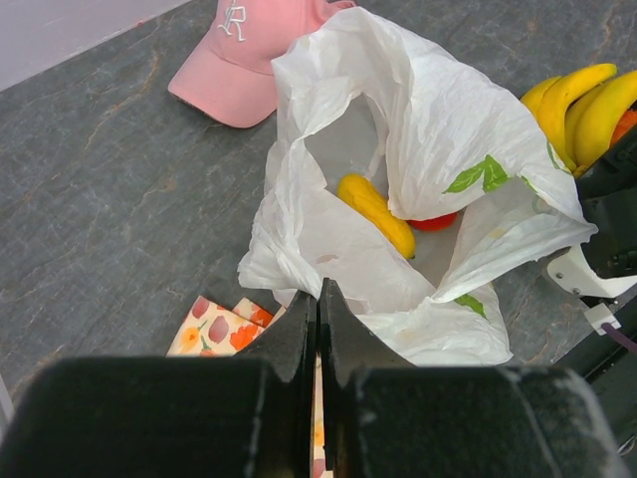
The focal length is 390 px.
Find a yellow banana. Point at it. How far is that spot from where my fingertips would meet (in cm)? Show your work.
Where the fingertips would meet: pixel (319, 289), depth: about 14.9 cm
Yellow banana: pixel (600, 119), depth: about 43.5 cm
Ahead = object depth - fingertip depth = 43.5 - 14.9 = 28.6 cm
Right of the fingertips: about 31.4 cm
Down from the fingertips: about -15.5 cm
Straight-line distance = sqrt(ahead^2 + right^2 + down^2) = sqrt(28.6^2 + 31.4^2 + (-15.5)^2) = 45.2 cm
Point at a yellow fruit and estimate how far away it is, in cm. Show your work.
Pixel: (356, 191)
Edges: (342, 178), (415, 245)
Size in pixels = sqrt((415 - 342)^2 + (245 - 178)^2) = 99 px
Real size: about 11.1 cm
Distance from the camera = focal length * real size / size in pixels = 390 * 11.1 / 99 = 43.7 cm
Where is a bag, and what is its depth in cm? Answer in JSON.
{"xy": [423, 107], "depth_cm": 30.7}
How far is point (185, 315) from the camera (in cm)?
44.2
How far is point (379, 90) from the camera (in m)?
0.322
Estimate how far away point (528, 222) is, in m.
0.277
